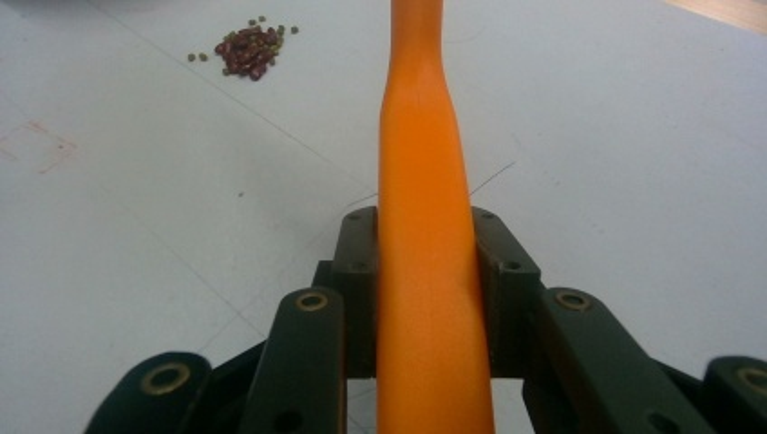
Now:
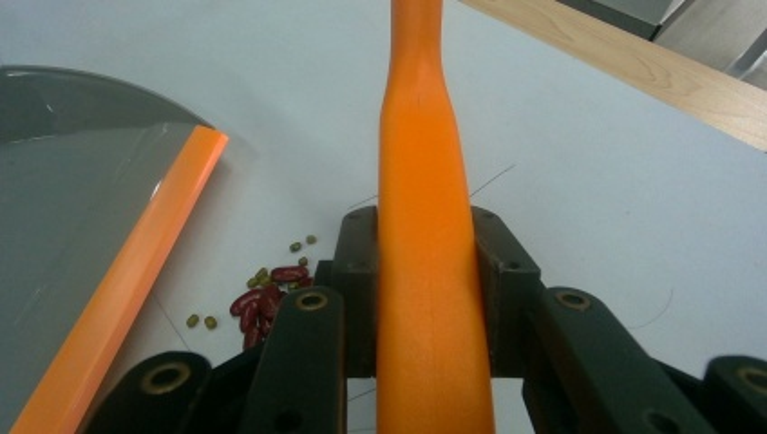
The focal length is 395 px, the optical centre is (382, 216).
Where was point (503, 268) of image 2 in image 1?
on the gripper
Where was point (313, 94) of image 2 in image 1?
out of view
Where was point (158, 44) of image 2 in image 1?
out of view
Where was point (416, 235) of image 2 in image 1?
moved
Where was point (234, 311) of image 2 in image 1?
[217, 52]
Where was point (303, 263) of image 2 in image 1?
[257, 29]
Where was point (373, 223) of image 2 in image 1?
on the gripper
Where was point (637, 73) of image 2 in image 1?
out of view
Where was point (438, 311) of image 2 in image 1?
moved
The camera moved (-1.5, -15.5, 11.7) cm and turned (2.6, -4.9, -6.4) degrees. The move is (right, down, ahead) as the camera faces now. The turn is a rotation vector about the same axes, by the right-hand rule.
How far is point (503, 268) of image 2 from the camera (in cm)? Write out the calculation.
Match in image 1: it moves with the camera, so can't triangulate
Estimated depth ~ 7.6 cm
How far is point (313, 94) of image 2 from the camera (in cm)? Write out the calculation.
Match in image 1: out of view, so can't triangulate
Estimated depth ~ 25.4 cm
